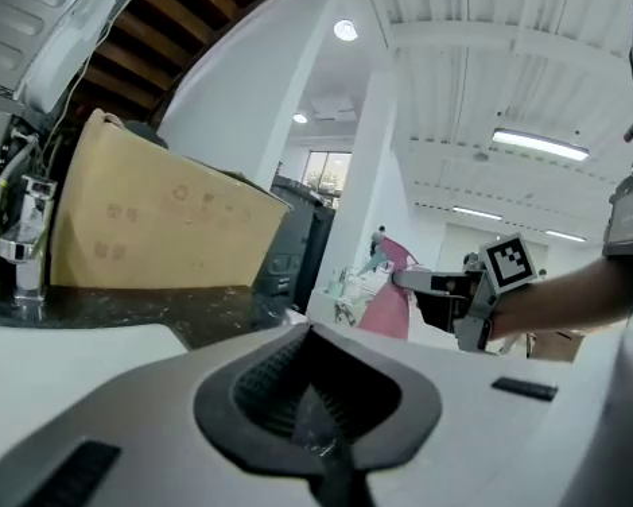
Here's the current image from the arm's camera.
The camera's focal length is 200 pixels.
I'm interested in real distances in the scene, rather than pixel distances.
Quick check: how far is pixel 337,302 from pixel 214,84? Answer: It comes to 1656 millimeters.
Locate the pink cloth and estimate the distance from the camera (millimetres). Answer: 385,297, 304 millimeters
